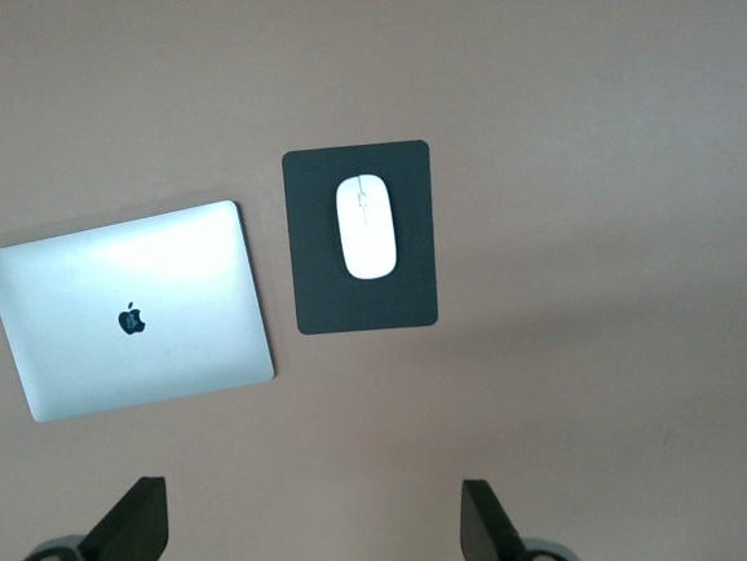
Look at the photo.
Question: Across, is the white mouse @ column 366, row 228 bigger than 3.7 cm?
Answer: Yes.

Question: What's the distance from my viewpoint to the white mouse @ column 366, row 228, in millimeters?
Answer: 548 mm.

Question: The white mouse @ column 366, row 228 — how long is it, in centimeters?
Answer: 11.3 cm.

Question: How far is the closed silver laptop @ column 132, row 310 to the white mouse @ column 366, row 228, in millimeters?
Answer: 287 mm.

